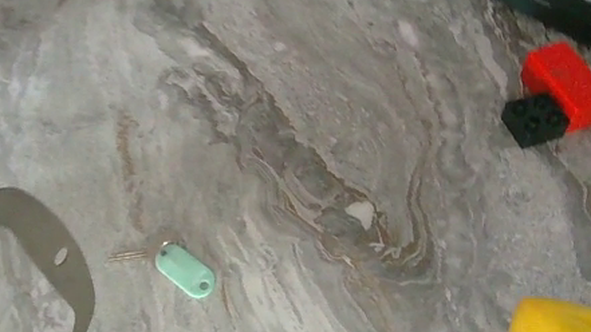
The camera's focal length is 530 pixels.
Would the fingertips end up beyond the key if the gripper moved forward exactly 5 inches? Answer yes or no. no
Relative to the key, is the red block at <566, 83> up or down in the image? up
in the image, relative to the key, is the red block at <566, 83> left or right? right
